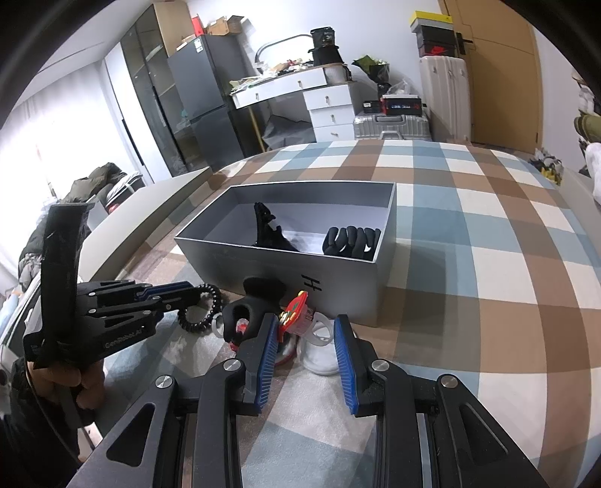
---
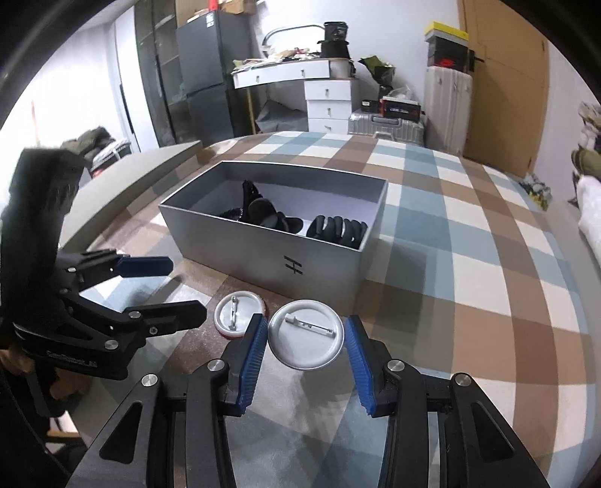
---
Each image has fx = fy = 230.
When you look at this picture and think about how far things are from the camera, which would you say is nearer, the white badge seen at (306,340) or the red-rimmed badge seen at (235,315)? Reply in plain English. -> Between the white badge seen at (306,340) and the red-rimmed badge seen at (235,315), the one that comes first in depth is the white badge.
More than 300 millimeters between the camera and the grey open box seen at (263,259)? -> no
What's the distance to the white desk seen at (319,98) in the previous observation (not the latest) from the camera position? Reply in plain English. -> The camera is separated from the white desk seen at (319,98) in the previous observation (not the latest) by 1347 millimeters.
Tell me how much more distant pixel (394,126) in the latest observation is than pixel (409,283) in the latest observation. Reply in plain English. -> How much farther pixel (394,126) in the latest observation is than pixel (409,283) in the latest observation from the camera: 949 millimeters.
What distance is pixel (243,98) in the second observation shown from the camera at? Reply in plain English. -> Pixel (243,98) in the second observation shown is at a depth of 1638 millimeters.
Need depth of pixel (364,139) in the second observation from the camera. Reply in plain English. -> The camera sees pixel (364,139) in the second observation at a depth of 465 millimeters.
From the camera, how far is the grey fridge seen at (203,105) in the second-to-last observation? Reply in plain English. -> The grey fridge seen at (203,105) in the second-to-last observation appears at a camera distance of 1574 millimeters.
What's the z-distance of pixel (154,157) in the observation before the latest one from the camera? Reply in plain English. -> Relative to the camera, pixel (154,157) in the observation before the latest one sits at a depth of 2257 millimeters.
